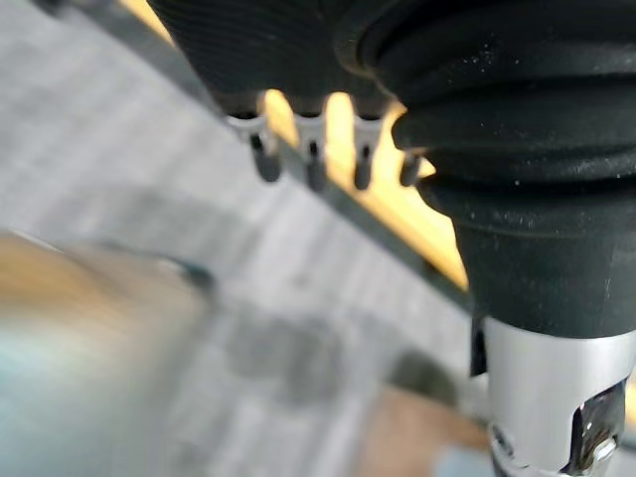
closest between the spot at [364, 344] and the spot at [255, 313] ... the spot at [255, 313]
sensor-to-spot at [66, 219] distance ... 43.9 cm
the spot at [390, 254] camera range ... 72.0 cm
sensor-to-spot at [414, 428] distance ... 49.4 cm
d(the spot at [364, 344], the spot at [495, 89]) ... 62.5 cm
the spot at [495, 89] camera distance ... 6.6 cm
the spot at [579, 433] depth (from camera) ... 14.2 cm
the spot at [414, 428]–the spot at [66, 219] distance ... 62.8 cm
